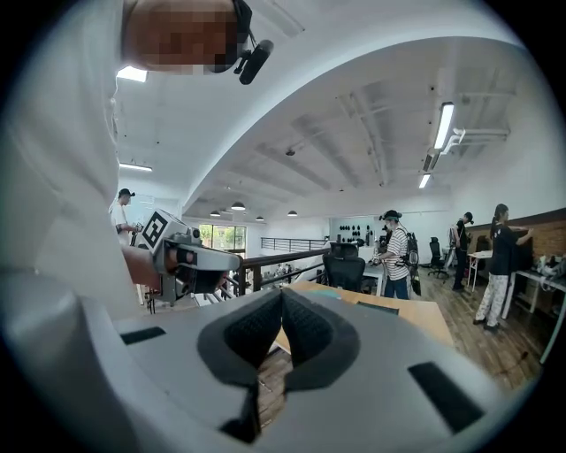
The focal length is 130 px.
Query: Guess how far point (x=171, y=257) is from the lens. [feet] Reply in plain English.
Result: Relative to the camera, point (x=171, y=257) sits at a depth of 0.6 ft.
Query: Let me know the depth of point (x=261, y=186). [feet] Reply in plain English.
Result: Point (x=261, y=186) sits 18.9 ft from the camera.
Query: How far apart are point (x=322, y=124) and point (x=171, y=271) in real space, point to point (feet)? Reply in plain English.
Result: The Euclidean distance from point (x=322, y=124) to point (x=171, y=271) measures 11.1 ft.
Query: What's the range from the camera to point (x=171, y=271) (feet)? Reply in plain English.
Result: From the lens, point (x=171, y=271) is about 0.6 ft away.
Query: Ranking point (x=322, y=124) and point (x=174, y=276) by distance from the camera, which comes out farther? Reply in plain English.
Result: Between point (x=322, y=124) and point (x=174, y=276), the more distant from the lens is point (x=322, y=124).
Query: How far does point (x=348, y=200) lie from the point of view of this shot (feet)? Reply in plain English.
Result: The scene depth at point (x=348, y=200) is 19.6 ft.
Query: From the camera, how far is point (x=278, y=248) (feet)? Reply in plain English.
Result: The camera is separated from point (x=278, y=248) by 22.2 ft.
